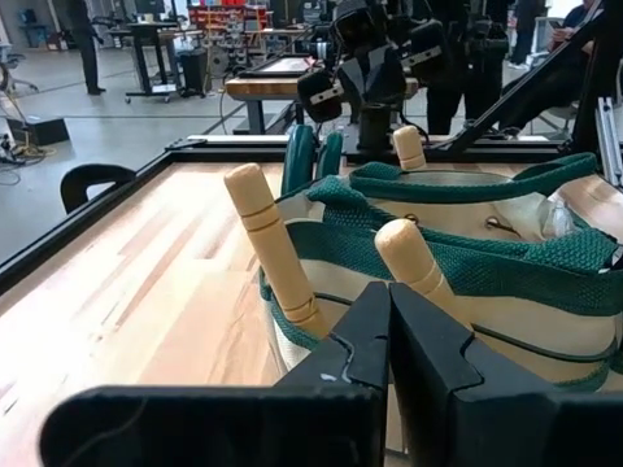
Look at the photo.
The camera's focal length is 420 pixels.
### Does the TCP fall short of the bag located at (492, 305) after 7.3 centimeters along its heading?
no

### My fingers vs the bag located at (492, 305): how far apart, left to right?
4.8 centimeters to the right

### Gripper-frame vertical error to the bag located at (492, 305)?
3.1 centimeters down

